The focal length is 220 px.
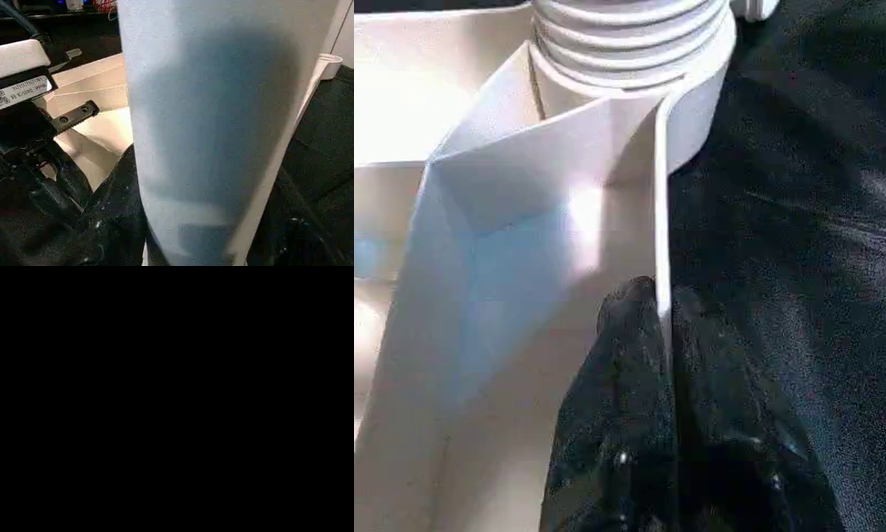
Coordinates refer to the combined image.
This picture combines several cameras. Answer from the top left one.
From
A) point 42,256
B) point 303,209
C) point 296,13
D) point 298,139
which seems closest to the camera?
point 296,13

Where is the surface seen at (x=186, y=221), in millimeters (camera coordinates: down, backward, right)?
(25, -63, 3)

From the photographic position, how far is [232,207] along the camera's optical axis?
61 mm

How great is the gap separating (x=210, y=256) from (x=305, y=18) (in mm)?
69

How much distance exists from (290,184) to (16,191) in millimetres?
209

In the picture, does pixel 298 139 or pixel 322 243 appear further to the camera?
pixel 298 139

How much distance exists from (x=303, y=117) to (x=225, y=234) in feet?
0.92

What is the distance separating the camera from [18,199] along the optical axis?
17.9cm

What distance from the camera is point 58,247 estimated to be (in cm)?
14.7

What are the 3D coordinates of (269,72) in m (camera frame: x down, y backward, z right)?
(-0.012, -0.043, 0.018)

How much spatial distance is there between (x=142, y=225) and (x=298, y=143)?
0.757 ft

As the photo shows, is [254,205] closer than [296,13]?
No

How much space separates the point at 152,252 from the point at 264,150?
0.172ft

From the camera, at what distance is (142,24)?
0.147ft

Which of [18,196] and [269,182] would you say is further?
[18,196]

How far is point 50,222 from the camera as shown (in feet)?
0.53

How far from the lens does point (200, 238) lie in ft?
0.21

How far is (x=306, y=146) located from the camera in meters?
0.24

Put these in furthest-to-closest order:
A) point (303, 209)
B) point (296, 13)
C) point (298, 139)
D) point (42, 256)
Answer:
1. point (298, 139)
2. point (42, 256)
3. point (303, 209)
4. point (296, 13)

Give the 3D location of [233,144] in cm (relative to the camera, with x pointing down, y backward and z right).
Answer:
(0.2, -5.1, 1.3)

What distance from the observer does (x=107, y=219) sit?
0.06 m

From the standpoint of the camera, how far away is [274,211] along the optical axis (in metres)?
0.07
